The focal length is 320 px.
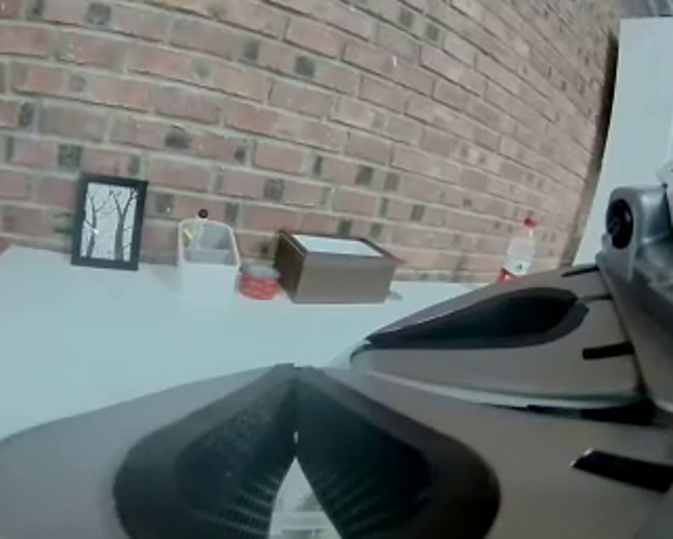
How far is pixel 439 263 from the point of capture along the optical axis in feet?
2.88

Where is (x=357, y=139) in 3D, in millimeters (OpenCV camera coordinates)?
(47, -261, 604)

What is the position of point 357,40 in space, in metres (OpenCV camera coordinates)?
(0.052, -0.436, 0.513)

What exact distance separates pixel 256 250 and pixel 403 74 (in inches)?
19.01

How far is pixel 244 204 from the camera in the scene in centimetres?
55.4

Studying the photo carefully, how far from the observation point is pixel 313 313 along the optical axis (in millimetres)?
531

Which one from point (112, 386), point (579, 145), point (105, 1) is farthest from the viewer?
point (579, 145)

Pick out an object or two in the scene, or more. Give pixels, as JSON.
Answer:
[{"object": "pack", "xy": [300, 523]}]

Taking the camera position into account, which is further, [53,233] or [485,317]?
[53,233]

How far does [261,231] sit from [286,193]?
0.09 meters

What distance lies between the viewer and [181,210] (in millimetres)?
503

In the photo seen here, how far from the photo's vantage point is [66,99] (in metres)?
0.34

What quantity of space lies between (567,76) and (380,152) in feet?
2.86

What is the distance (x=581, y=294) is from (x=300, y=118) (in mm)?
534

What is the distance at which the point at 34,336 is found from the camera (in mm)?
263

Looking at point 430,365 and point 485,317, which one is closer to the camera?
point 430,365

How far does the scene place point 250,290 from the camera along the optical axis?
0.51 meters

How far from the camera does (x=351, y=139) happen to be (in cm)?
59.7
